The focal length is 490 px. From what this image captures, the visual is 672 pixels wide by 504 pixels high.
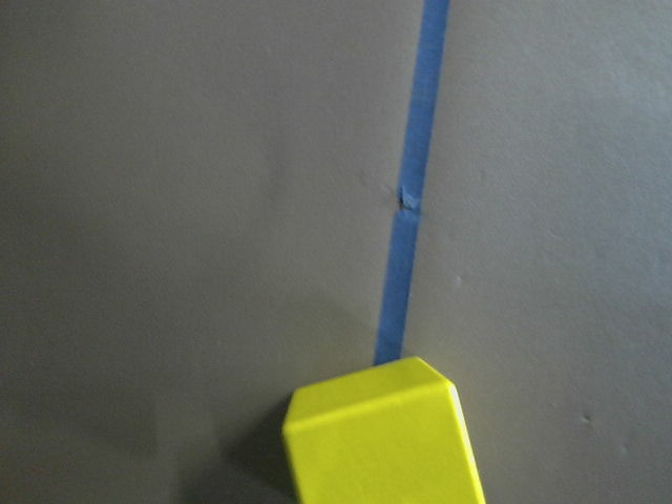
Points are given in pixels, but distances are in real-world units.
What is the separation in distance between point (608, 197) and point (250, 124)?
0.458ft

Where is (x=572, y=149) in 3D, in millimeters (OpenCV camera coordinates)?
(91, -41, 188)

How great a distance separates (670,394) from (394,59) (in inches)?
6.48

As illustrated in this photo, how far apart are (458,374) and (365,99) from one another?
0.359 ft

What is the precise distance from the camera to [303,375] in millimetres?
179

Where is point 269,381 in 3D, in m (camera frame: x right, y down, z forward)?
(-0.025, 0.046, 0.179)

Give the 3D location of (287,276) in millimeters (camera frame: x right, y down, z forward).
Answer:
(-18, 8, 181)

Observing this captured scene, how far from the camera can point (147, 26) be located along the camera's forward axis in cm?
18.6

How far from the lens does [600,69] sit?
19.0cm

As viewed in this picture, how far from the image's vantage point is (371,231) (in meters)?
0.18

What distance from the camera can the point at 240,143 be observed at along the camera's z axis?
0.604ft

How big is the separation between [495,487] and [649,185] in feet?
0.42

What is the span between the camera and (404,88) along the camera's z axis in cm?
18.7

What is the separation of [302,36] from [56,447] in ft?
0.58

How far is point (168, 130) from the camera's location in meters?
0.18

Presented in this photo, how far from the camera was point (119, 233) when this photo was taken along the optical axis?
180 mm

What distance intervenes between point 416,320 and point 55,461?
140 millimetres

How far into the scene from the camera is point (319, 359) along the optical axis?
18.0 cm
